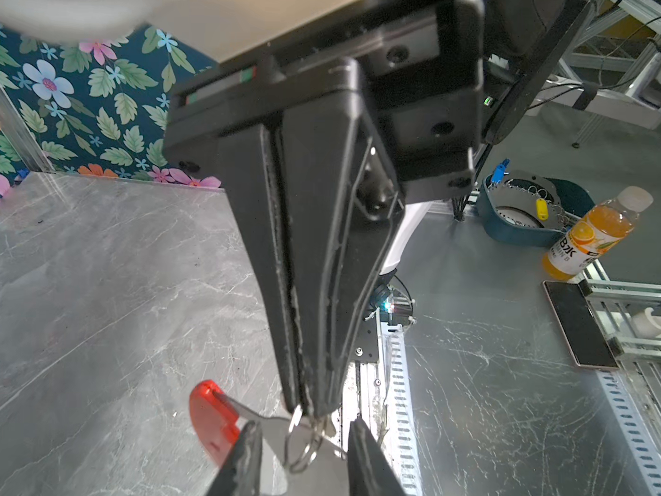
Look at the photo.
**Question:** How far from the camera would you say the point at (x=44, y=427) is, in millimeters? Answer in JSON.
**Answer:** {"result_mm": 408}

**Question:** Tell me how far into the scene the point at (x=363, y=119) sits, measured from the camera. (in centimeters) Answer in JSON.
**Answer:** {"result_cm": 8.2}

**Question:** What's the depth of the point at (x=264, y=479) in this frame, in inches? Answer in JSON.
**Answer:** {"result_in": 2.6}

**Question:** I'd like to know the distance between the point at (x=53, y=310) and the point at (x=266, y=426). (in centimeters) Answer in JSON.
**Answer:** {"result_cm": 61.8}

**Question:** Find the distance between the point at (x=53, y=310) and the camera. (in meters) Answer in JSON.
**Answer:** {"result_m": 0.505}

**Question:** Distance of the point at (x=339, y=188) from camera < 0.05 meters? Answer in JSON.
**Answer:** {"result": false}

